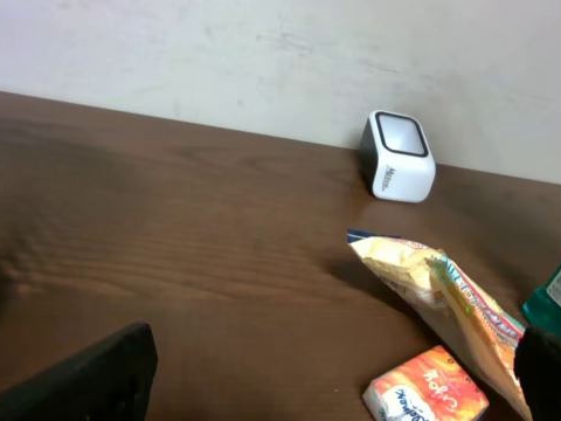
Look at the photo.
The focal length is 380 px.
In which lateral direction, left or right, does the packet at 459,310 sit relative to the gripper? Right
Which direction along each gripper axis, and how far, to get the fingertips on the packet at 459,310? Right by 9.3 centimetres, down by 11.6 centimetres and forward by 14.7 centimetres
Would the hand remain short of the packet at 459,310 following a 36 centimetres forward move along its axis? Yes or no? No
